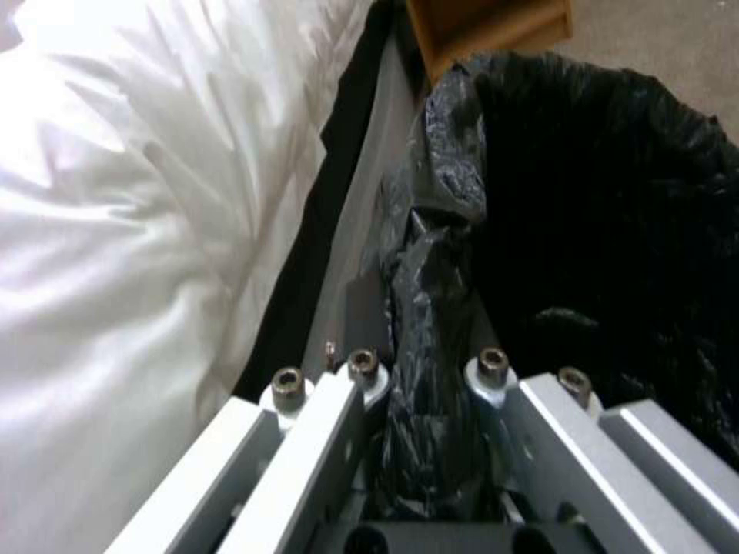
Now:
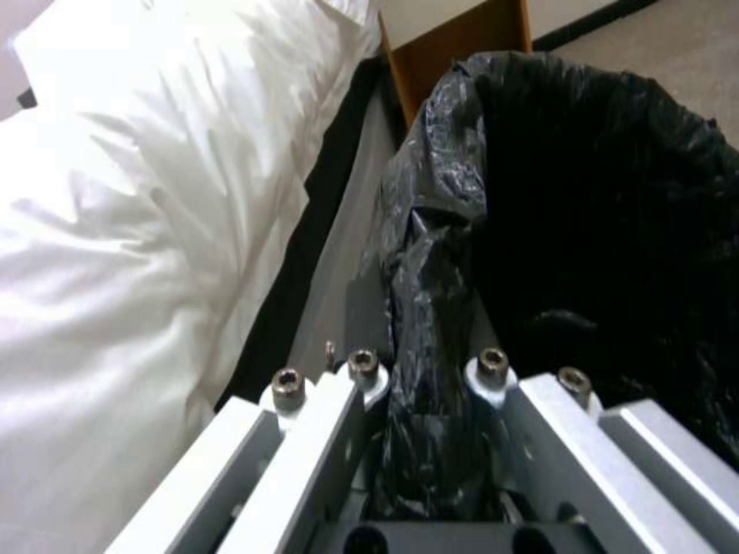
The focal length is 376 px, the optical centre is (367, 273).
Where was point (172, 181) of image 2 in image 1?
[169, 134]
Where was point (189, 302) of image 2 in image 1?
[196, 275]
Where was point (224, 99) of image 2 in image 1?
[225, 37]
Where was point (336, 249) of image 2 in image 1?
[357, 207]
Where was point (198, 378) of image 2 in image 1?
[209, 362]
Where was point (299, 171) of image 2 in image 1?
[313, 121]
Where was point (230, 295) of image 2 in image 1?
[243, 264]
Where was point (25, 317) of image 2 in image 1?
out of view
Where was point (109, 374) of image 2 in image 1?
[101, 367]
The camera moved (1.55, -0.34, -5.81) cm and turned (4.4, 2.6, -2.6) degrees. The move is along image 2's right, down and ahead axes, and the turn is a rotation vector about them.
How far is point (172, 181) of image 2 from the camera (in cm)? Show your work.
In image 1: (169, 134)
Lens distortion: small, but non-square pixels can throw off triangulation
Depth ≈ 38.2 cm
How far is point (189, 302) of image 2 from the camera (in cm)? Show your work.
In image 1: (196, 275)
Lens distortion: small
Without the rotation = (196, 275) rotated by (-4.4, -2.6, 2.6) degrees = (174, 296)
Shift in x = 174 - 189 = -15 px
Pixels from centre = 174 - 367 = -193 px
Depth = (focal length · move right - pixels from centre · move ahead) / shift = (376 · 1.55 - (-193) · (-5.81)) / (-15) = (582.8 - 1121.33) / (-15) = -538.53 / (-15) = 35.9 cm
